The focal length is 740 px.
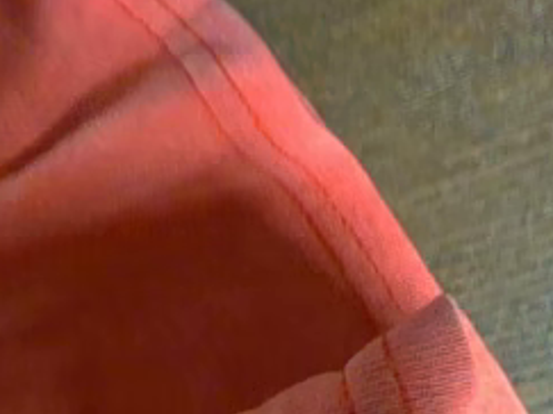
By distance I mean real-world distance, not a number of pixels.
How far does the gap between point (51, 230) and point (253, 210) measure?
0.046 meters

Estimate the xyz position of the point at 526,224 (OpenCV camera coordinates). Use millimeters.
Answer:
(49, 4, 148)

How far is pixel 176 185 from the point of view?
15.6cm

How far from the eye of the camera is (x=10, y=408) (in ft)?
0.531

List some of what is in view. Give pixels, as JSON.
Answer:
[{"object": "stitched hem", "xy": [406, 408]}]

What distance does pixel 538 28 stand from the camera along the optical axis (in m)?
0.151

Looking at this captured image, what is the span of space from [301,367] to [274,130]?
0.156 ft

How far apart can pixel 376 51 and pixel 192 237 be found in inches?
2.13

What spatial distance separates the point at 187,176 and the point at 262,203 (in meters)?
0.017

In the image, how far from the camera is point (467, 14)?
15.3 cm

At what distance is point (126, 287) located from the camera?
0.160 m

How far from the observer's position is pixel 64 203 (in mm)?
160

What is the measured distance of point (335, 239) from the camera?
14.7cm

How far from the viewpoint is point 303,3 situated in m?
0.160

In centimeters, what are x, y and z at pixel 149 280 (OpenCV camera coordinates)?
(-2.8, 1.6, 15.9)
